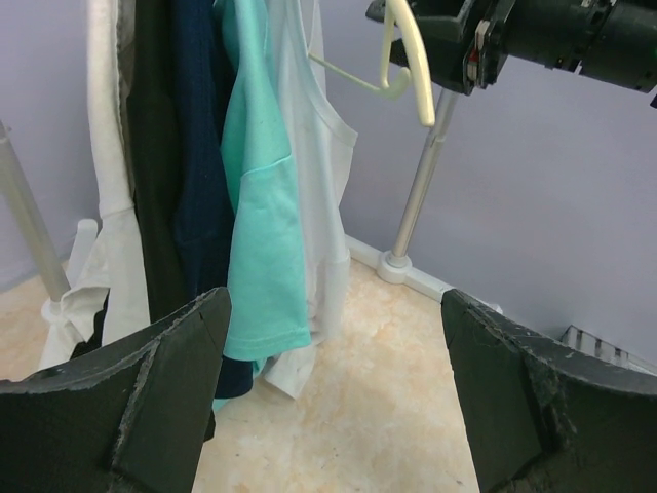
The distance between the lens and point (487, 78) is 0.313 m.
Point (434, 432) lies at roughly 0.486 m from the camera.
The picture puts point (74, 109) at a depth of 0.555 m.
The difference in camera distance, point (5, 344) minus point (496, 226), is -0.146 m.
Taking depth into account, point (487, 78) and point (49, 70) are 0.529 m apart.
